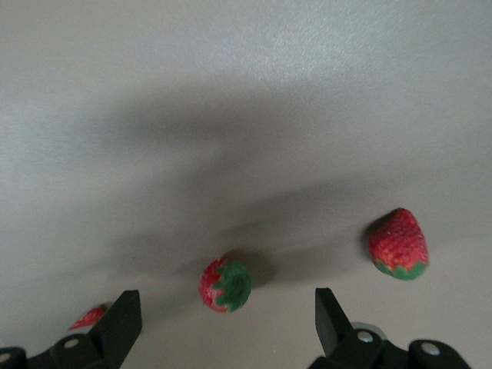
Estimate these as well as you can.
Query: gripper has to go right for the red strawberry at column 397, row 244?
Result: yes
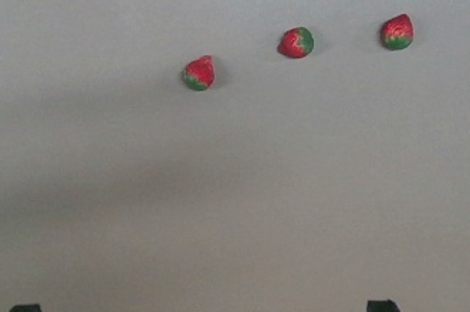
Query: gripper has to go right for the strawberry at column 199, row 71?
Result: no
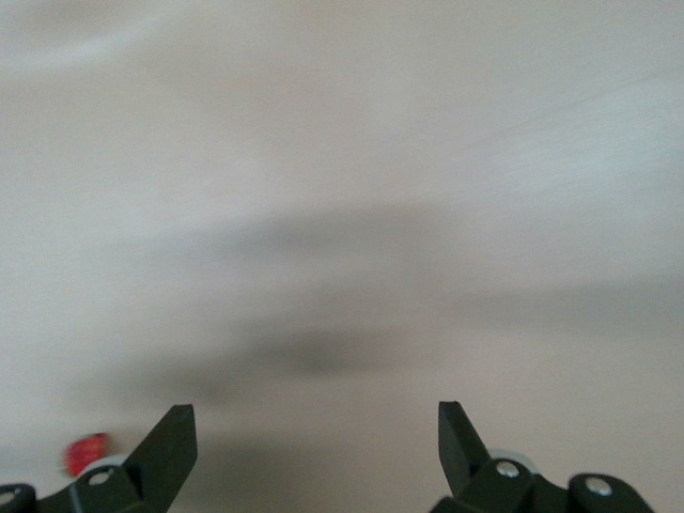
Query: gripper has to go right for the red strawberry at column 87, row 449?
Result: no
